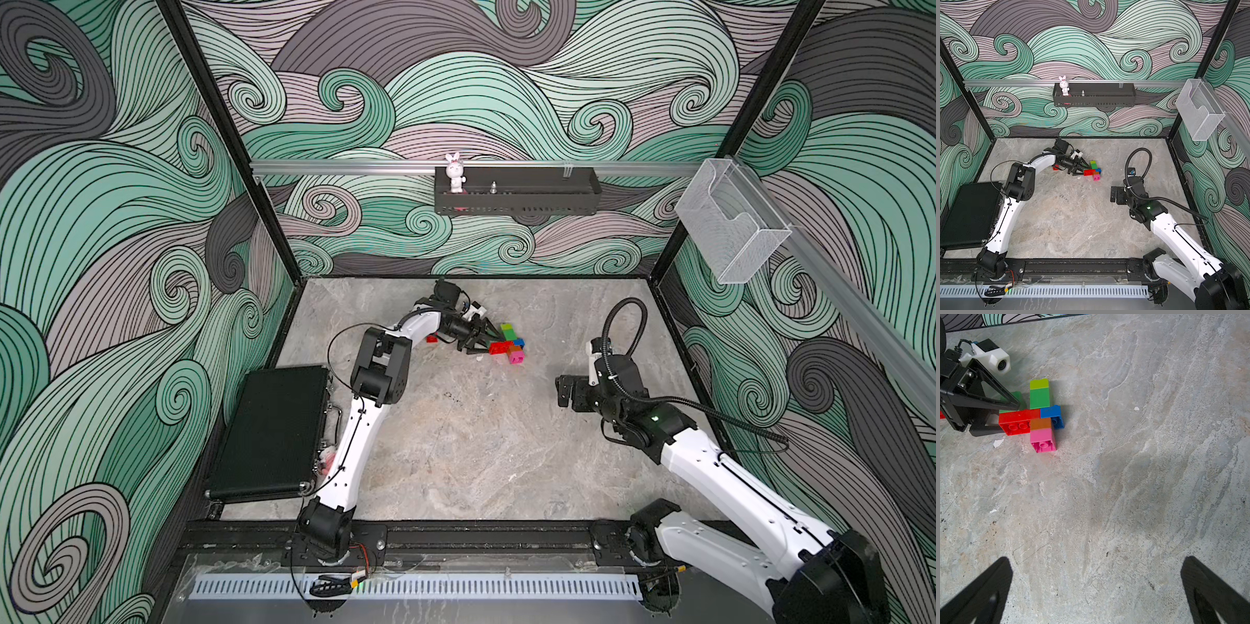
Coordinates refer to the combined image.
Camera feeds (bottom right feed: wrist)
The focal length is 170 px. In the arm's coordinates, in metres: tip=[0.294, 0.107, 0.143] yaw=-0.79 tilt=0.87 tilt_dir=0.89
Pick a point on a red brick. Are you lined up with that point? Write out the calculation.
Red brick: at (1018, 421)
Going straight down, the gripper lands at: (1107, 555)
Offset right in the image: about -0.137 m
Offset up in the image: about 0.182 m
Image right, in the arm's axes = (cos(yaw), sin(yaw)) = (cos(-0.79), sin(-0.79)) = (0.704, -0.710)
Image up, in the arm's axes = (-sin(yaw), cos(yaw)) = (0.710, 0.704)
Move = offset right * image right + offset up * image up = -0.137 * (0.704, -0.710) + 0.182 * (0.710, 0.704) = (0.033, 0.225) m
Goal = tip + move = (0.294, 0.107) + (0.033, 0.225) = (0.327, 0.332) m
Distance to move = sqrt(0.033^2 + 0.225^2) = 0.227 m
Lined up (within 0.02 m)? 0.227 >= 0.02, so no
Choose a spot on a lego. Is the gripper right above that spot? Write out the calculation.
Lego: at (1042, 413)
Going straight down, the gripper lands at: (1107, 555)
Offset right in the image: about -0.098 m
Offset up in the image: about 0.193 m
Image right, in the arm's axes = (cos(yaw), sin(yaw)) = (cos(-0.79), sin(-0.79)) = (0.704, -0.710)
Image up, in the arm's axes = (-sin(yaw), cos(yaw)) = (0.710, 0.704)
Move = offset right * image right + offset up * image up = -0.098 * (0.704, -0.710) + 0.193 * (0.710, 0.704) = (0.068, 0.205) m
Goal = tip + move = (0.294, 0.107) + (0.068, 0.205) = (0.362, 0.312) m
Distance to move = sqrt(0.068^2 + 0.205^2) = 0.216 m
Lined up (within 0.02 m)? 0.216 >= 0.02, so no
